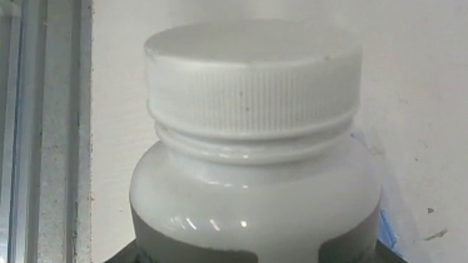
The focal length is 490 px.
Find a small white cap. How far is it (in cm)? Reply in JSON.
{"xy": [260, 78], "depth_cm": 7.6}
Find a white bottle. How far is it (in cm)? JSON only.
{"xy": [255, 190], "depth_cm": 8.4}
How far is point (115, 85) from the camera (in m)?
0.366
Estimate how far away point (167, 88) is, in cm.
8.2
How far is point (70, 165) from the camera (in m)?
0.356
